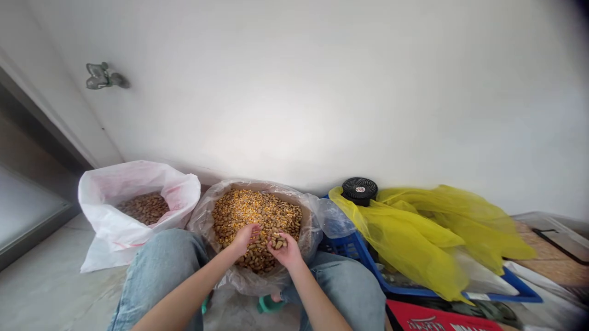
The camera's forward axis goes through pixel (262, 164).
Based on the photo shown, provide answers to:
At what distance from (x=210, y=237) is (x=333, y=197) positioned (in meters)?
0.53

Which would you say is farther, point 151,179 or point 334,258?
point 151,179

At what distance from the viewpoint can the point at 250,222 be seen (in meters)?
0.60

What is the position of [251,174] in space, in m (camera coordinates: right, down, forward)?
(-0.057, 0.071, 0.750)

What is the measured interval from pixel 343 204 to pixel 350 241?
0.601 ft

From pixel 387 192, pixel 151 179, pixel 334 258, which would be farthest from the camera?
pixel 387 192

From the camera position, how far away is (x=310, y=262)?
53.5 cm

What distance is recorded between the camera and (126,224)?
38.6 cm

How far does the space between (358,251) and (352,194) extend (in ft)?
0.97

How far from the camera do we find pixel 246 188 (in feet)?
2.50

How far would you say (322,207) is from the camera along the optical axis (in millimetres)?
646

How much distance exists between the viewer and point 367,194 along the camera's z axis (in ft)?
2.21

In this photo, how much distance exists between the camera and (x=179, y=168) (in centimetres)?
74.2

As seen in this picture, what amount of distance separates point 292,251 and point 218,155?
1.861ft

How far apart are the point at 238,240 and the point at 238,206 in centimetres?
31.5

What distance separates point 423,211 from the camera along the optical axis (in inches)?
28.43

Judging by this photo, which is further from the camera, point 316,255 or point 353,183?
point 353,183

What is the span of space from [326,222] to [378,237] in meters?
0.18

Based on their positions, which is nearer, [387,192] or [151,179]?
[151,179]

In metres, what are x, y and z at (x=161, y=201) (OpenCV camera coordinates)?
(-0.533, 0.259, 0.761)

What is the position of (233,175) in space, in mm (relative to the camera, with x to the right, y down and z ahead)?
(-152, 79, 757)

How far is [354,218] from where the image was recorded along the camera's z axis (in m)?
0.54

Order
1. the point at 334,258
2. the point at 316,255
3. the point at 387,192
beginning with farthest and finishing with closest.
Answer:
the point at 387,192, the point at 316,255, the point at 334,258
